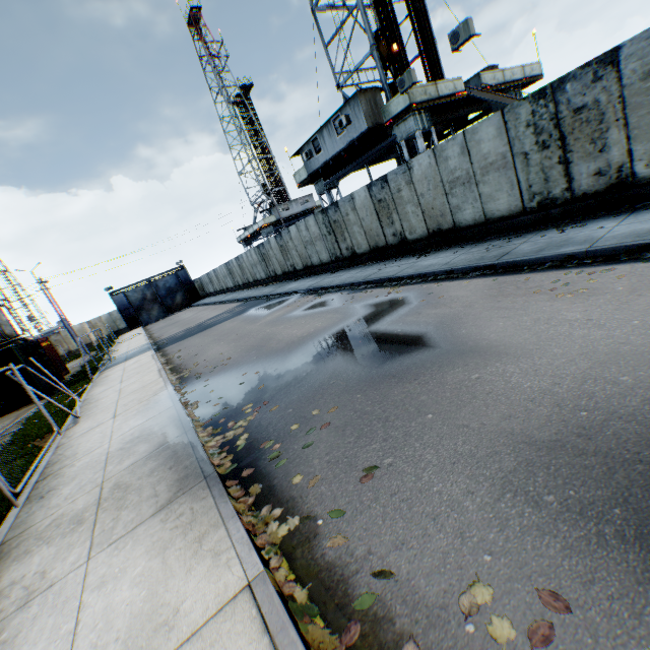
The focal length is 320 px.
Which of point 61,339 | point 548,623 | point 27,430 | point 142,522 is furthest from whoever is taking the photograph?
point 61,339

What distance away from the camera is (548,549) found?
2.13 m

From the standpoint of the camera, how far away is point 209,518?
11.1ft

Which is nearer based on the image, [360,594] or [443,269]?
[360,594]

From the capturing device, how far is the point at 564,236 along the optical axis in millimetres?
7797

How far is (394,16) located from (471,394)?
23713 millimetres

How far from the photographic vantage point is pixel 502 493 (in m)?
2.62

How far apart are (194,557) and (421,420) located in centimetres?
268

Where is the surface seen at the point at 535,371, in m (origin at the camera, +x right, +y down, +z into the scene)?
(2.51, 0.55, 3.87)

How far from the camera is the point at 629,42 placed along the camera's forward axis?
670cm

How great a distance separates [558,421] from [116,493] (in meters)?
5.61

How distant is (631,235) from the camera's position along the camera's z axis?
20.3 feet

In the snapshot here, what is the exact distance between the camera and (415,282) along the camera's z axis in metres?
9.98

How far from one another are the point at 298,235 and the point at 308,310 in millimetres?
10006

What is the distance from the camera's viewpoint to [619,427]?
2.76 meters

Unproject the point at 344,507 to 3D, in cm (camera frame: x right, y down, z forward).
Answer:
(19, 174, 310)

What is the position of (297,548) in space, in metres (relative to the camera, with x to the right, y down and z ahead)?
(-0.25, 1.98, 2.88)

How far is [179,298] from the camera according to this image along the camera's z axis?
51.0 metres

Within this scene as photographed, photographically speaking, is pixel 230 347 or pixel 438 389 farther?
pixel 230 347

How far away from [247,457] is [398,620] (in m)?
2.92

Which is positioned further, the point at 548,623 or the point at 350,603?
the point at 350,603

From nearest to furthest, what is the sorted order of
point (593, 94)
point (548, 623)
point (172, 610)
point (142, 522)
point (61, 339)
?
point (548, 623) < point (172, 610) < point (142, 522) < point (593, 94) < point (61, 339)

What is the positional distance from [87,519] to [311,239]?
17634mm
